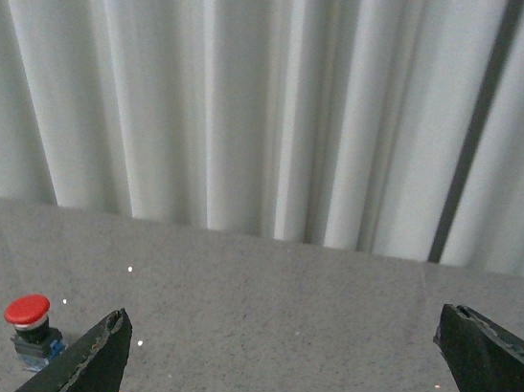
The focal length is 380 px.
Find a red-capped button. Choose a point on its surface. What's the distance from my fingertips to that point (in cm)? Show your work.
Where the fingertips would meet: pixel (271, 319), depth ≈ 10.0 cm
Red-capped button: pixel (29, 308), depth ≈ 35.7 cm
Ahead = object depth - fingertip depth = 35.7 - 10.0 = 25.7 cm
Right of the fingertips ≈ -20.8 cm
Down from the fingertips ≈ 4.8 cm
Distance = √(ahead² + right² + down²) = √(25.7² + (-20.8)² + 4.8²) = 33.4 cm
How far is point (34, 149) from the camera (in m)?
0.713
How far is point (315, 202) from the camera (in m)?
0.627
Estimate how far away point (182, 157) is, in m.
0.663
